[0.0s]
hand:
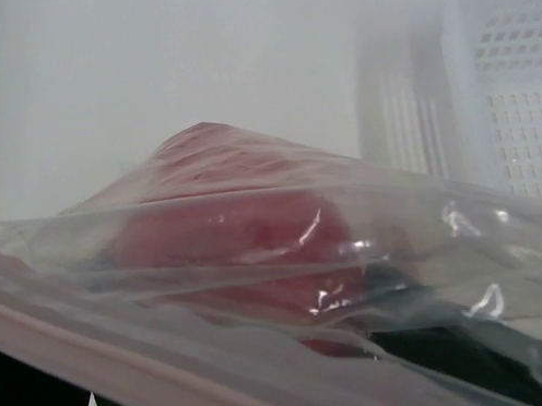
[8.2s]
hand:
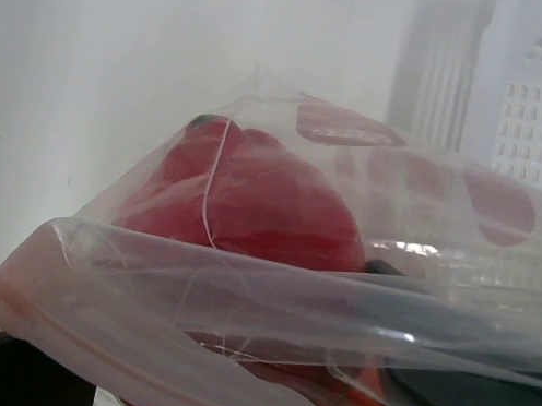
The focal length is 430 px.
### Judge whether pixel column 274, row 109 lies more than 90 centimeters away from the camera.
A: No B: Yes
A

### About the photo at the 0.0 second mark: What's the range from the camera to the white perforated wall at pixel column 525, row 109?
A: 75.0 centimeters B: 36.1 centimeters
B

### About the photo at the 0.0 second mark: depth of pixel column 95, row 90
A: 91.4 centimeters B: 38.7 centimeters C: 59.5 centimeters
B

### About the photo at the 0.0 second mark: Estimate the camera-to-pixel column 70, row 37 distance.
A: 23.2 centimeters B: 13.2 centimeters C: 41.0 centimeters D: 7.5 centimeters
C

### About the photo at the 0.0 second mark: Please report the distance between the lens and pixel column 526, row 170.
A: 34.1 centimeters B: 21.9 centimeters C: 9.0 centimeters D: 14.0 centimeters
A

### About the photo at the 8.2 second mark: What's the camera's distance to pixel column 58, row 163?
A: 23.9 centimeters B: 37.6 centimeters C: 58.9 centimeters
B

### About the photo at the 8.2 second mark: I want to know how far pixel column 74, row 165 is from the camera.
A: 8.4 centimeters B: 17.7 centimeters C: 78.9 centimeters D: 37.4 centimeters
D

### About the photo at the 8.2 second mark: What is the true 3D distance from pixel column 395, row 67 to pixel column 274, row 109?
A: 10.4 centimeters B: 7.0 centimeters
A

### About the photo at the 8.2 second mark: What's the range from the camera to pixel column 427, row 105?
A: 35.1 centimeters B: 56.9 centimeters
A

